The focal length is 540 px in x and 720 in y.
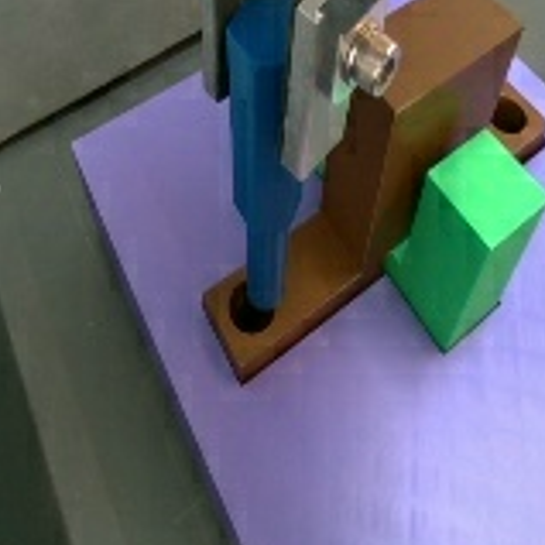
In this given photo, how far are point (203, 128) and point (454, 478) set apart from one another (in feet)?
0.542

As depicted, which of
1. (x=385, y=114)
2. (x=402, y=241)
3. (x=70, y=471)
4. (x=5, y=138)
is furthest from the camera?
(x=5, y=138)

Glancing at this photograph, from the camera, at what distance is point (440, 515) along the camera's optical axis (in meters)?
0.198

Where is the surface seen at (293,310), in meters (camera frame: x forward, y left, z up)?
(0.219, -0.008, -0.011)

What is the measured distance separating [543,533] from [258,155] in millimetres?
141

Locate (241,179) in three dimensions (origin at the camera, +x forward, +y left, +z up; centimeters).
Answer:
(16.4, 1.0, 2.1)

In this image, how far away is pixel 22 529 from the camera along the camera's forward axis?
0.698ft

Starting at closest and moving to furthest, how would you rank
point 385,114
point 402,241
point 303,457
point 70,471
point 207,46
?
point 207,46 < point 385,114 < point 303,457 < point 402,241 < point 70,471

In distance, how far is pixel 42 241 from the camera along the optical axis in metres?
0.305

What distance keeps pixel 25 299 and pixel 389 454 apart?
201 mm

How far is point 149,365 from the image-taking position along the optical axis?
276 mm

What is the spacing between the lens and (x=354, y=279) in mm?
225

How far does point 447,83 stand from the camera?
0.581 feet

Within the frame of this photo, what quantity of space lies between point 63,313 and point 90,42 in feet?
0.469

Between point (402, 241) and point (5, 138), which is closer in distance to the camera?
point (402, 241)

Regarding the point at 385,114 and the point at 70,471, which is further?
the point at 70,471

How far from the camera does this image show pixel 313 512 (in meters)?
0.197

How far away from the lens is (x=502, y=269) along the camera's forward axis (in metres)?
0.201

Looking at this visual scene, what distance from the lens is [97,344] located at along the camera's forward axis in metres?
0.279

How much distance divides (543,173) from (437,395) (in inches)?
4.31

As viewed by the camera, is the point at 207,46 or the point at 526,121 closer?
the point at 207,46

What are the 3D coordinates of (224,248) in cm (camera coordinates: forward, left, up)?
(24.2, 2.2, 0.8)

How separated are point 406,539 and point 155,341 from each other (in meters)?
0.109
